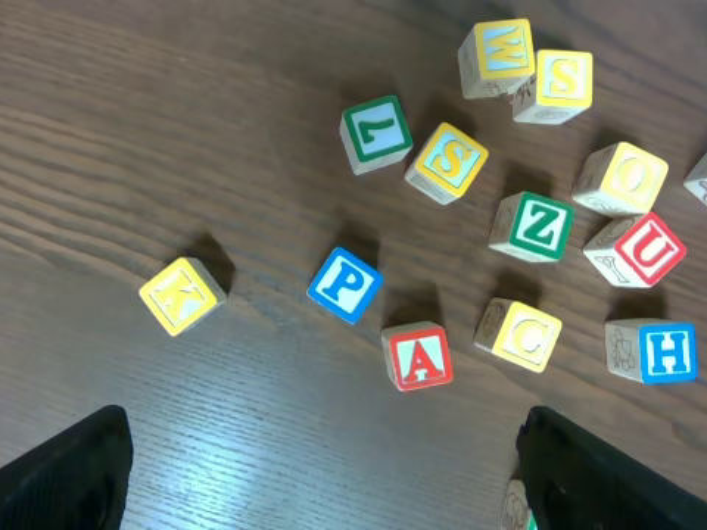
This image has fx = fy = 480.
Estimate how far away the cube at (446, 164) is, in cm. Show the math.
True size ≈ 3.0 cm
Edges: (423, 149), (471, 181)
Size in pixels = sqrt((471 - 423)^2 + (181 - 149)^2) = 58 px
Distance from the camera = focal length * true size / size in pixels = 480 * 3.0 / 58 = 24.8 cm
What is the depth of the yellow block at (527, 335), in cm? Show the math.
True size ≈ 2.9 cm
Edges: (516, 362), (538, 311)
Size in pixels = sqrt((538 - 516)^2 + (362 - 311)^2) = 56 px
Distance from the camera = focal length * true size / size in pixels = 480 * 2.9 / 56 = 24.9 cm
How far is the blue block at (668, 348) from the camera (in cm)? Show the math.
True size ≈ 3.0 cm
Edges: (667, 324), (670, 382)
Size in pixels = sqrt((670 - 667)^2 + (382 - 324)^2) = 58 px
Distance from the camera = focal length * true size / size in pixels = 480 * 3.0 / 58 = 24.8 cm
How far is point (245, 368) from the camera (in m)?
0.28
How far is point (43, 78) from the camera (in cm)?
27.5
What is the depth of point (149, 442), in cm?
27.2
